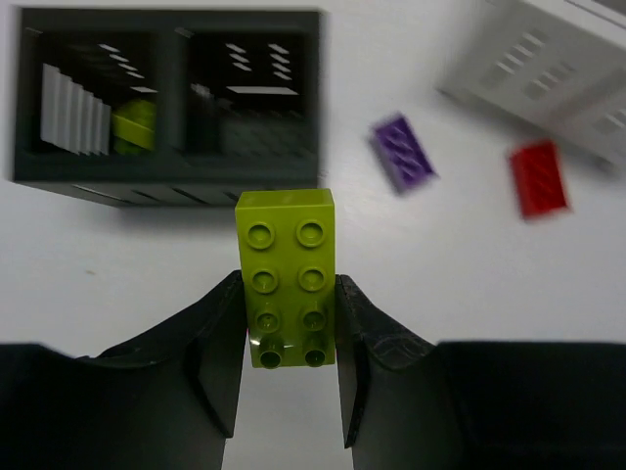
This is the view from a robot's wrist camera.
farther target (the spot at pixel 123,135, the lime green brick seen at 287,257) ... spot at pixel 123,135
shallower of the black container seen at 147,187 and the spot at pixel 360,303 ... spot at pixel 360,303
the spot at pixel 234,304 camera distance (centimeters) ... 11.6
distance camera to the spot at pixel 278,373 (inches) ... 13.7
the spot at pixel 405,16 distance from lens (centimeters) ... 36.5
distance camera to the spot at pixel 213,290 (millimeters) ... 122
